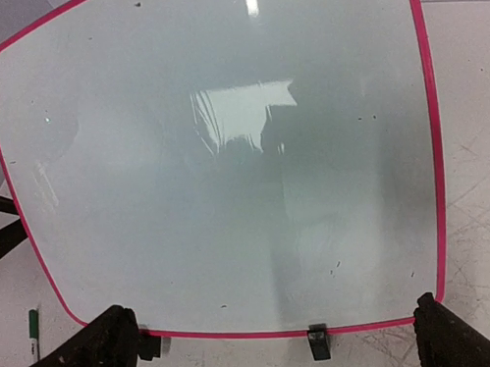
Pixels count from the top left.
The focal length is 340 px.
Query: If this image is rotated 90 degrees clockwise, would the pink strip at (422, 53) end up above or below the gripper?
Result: below
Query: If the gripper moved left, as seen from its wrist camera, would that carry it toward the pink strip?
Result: no
